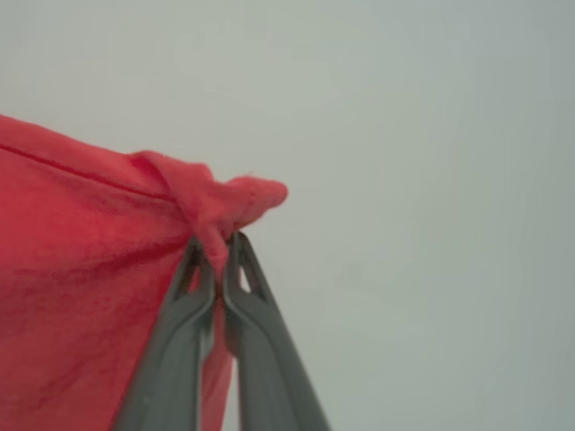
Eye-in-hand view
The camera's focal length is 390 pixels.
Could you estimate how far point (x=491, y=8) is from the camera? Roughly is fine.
approximately 31 cm
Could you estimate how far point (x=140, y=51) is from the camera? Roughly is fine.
approximately 28 cm
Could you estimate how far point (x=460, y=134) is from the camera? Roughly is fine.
approximately 33 cm
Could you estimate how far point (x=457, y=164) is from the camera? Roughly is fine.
approximately 33 cm
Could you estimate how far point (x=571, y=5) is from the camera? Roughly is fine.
approximately 32 cm
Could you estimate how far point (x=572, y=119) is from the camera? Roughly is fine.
approximately 34 cm
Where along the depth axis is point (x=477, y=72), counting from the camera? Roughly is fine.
approximately 32 cm
